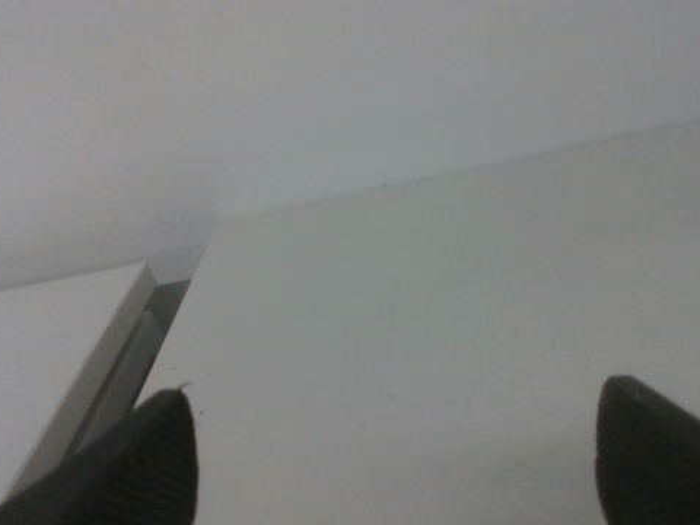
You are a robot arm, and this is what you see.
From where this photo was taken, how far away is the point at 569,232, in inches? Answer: 19.5 inches.
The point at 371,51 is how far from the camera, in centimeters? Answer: 58.6 centimeters.
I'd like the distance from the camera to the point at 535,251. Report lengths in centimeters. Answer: 48.1 centimeters.
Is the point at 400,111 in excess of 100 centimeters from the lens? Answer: No.
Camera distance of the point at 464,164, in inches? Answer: 25.0 inches.
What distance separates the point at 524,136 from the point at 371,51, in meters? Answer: 0.165 meters.
